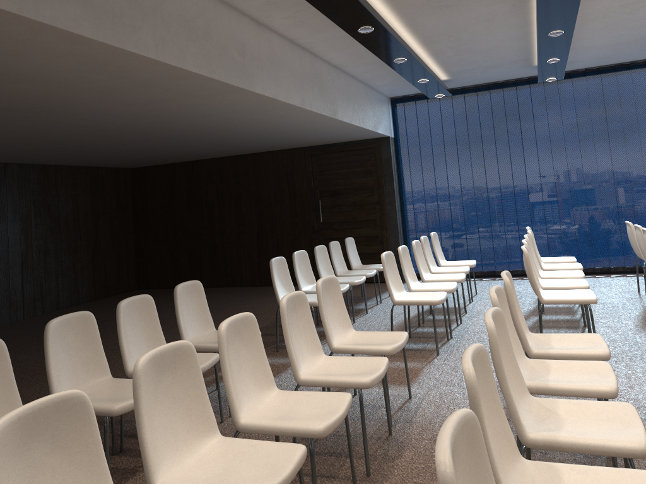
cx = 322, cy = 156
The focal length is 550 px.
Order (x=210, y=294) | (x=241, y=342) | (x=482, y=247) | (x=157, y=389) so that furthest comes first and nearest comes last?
(x=210, y=294), (x=482, y=247), (x=241, y=342), (x=157, y=389)

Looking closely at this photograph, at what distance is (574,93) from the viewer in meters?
8.55

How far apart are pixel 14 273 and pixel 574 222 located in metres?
8.68

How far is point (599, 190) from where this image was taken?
27.6 ft

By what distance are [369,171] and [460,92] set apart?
201 cm

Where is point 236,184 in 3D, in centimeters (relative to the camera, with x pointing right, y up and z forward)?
(-162, -52, 1040)

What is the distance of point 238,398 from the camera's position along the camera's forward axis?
8.48ft

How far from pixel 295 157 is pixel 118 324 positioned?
6.58 m

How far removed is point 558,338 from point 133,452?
271 centimetres

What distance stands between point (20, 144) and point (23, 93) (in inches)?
118

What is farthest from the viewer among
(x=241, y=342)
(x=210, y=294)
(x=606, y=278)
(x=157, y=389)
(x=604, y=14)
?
(x=210, y=294)

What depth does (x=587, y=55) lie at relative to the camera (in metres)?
7.66

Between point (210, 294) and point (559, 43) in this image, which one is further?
point (210, 294)

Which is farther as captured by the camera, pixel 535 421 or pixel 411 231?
pixel 411 231

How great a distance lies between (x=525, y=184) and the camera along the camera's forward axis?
28.8 feet

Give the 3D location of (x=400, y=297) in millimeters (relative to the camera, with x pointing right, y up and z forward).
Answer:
(742, -1351, 5312)

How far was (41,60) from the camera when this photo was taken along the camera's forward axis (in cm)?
349

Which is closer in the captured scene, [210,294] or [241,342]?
[241,342]

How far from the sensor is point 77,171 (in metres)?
10.00

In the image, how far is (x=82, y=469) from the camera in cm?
174

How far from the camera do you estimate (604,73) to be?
8428 millimetres

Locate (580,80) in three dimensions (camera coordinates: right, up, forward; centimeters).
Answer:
(398, 117, 856)

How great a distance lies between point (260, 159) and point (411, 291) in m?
5.23
